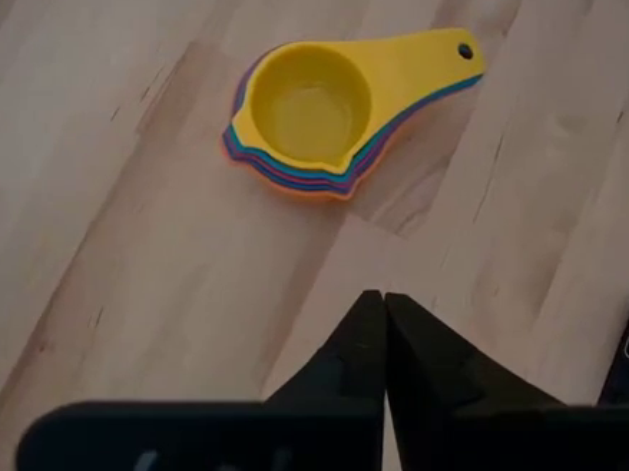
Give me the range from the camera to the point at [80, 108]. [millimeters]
It's 299 millimeters away.
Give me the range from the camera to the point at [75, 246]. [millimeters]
It's 291 millimeters away.
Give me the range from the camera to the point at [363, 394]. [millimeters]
It's 60 millimeters away.
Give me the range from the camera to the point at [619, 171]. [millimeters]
It's 299 millimeters away.
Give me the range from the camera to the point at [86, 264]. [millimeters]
It's 290 millimeters away.
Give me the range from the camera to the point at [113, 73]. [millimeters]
It's 302 millimeters away.
